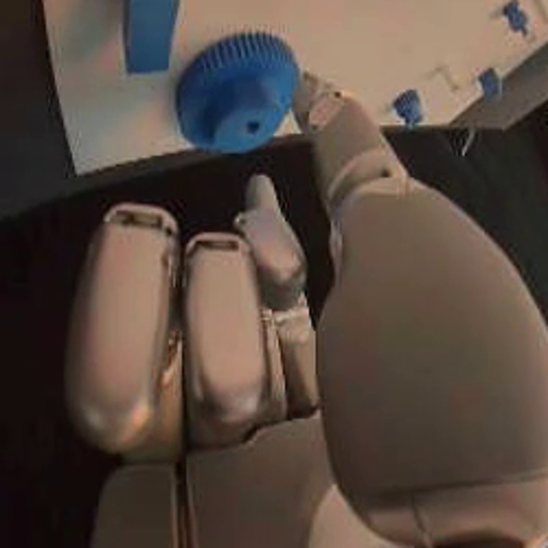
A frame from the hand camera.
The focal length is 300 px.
Depth estimate for the gear @ x=237, y=86, please. Roughly is fine.
Around 11 cm

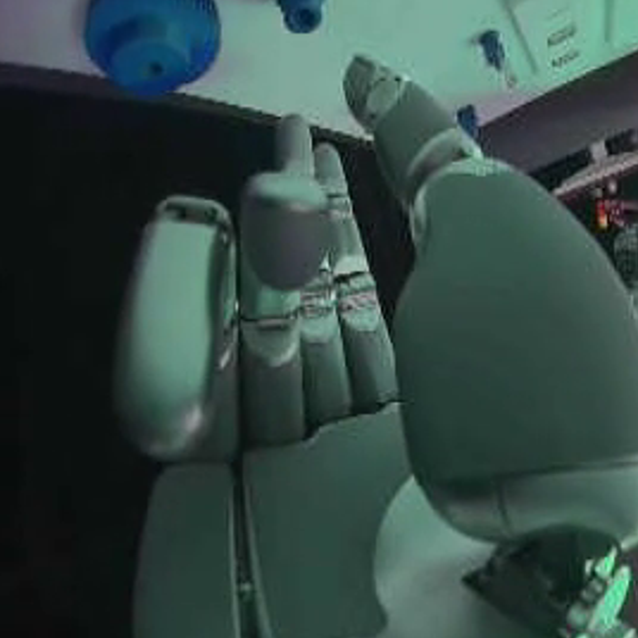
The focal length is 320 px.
Depth estimate for the blue gear @ x=153, y=24, please. Roughly is fine.
Around 10 cm

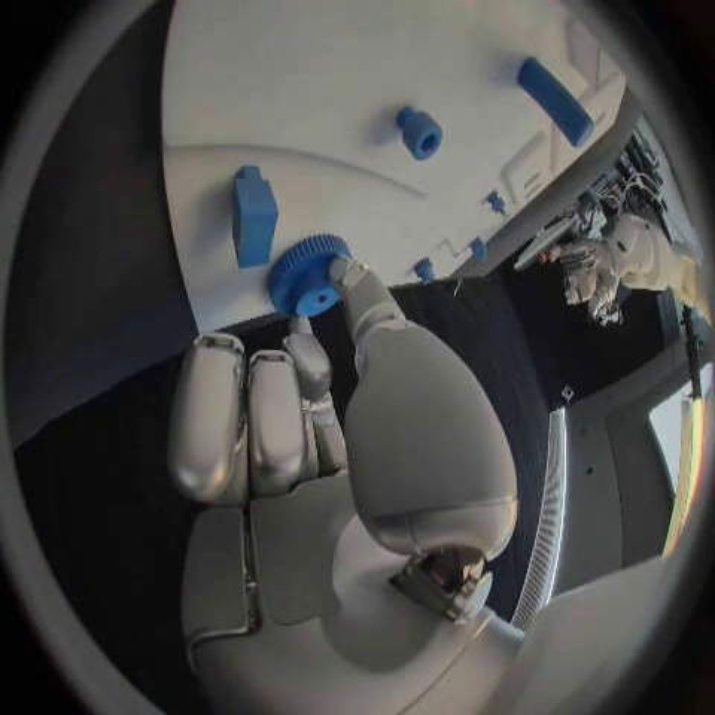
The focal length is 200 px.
Depth estimate for the toothed gear @ x=309, y=274, please. Roughly is fine.
Around 11 cm

